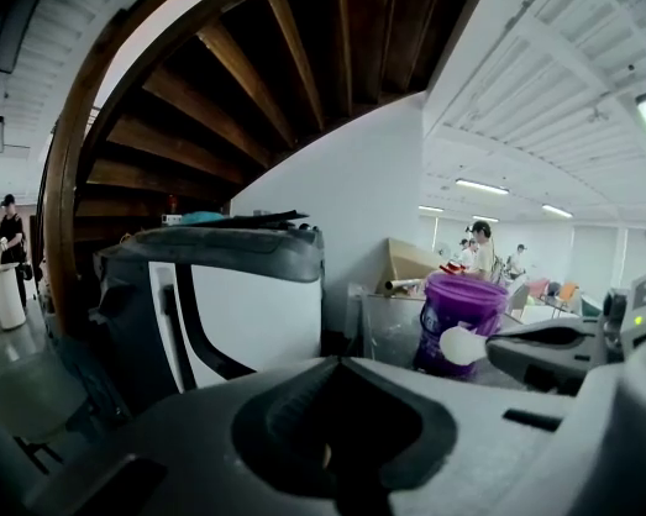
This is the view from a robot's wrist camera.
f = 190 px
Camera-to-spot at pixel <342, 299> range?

~168.1 cm

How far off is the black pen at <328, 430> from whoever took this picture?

I can't see the black pen here.

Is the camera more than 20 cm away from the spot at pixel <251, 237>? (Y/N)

Y

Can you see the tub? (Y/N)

Y

